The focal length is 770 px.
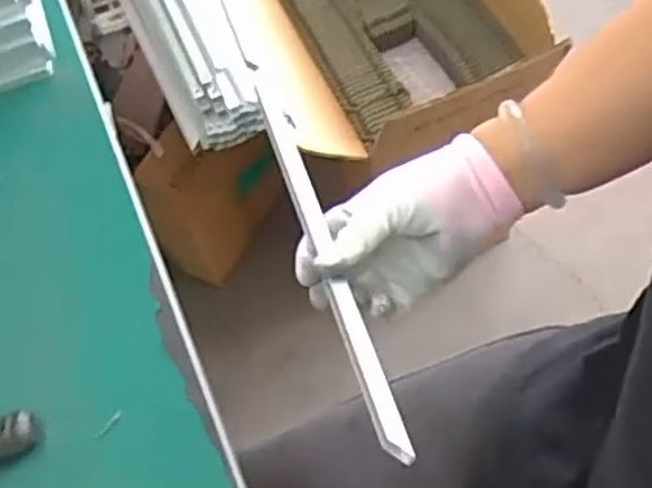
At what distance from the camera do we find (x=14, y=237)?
47.3cm

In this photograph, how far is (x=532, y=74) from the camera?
856 millimetres

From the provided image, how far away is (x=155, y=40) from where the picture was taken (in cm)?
75.9

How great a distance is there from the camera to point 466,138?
489 mm

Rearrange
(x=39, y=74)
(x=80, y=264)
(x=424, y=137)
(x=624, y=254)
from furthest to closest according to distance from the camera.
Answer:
(x=624, y=254)
(x=424, y=137)
(x=39, y=74)
(x=80, y=264)

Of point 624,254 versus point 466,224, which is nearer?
point 466,224

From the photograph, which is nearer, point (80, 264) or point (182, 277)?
point (80, 264)

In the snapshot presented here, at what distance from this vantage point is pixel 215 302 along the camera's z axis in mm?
1212

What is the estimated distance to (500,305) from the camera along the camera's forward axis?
119.5cm

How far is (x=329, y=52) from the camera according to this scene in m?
1.006

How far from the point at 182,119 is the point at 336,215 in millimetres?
291

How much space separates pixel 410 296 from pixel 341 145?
42.2 centimetres

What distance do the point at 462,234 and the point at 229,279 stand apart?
77.5 cm

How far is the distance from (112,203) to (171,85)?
0.284 meters

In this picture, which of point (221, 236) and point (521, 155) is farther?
point (221, 236)

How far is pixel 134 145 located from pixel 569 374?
0.824m

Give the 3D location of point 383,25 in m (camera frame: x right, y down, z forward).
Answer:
(0.078, -0.298, 1.046)

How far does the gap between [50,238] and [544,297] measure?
2.879 feet

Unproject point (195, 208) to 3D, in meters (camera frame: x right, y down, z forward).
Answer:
(-0.198, -0.054, 1.172)

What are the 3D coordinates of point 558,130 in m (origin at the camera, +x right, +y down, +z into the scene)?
(0.142, -0.069, 0.468)

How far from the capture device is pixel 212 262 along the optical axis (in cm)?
121.1

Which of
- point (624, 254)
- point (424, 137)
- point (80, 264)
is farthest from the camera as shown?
point (624, 254)

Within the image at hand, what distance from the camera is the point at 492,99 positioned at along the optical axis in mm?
888
